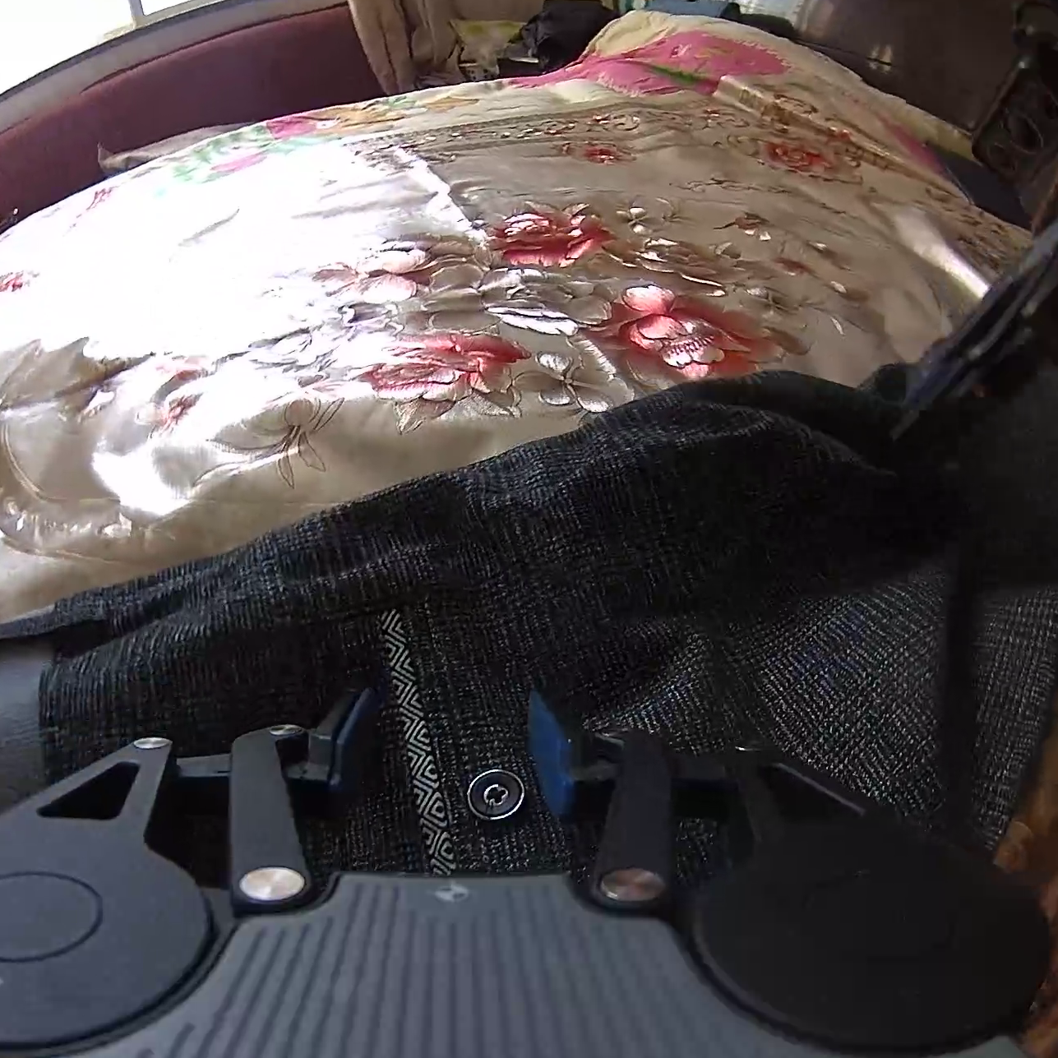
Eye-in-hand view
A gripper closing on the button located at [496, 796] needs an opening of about 0.5 in.
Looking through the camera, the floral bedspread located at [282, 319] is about 13.2 in away.
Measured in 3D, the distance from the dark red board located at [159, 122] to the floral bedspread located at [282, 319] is 74.0 in.
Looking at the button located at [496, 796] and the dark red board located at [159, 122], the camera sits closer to the button.
